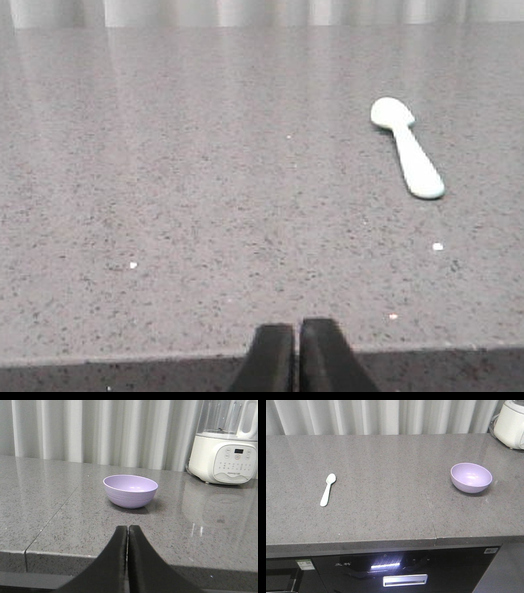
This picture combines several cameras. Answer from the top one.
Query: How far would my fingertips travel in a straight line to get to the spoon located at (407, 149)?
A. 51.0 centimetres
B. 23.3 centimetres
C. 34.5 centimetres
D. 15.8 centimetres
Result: C
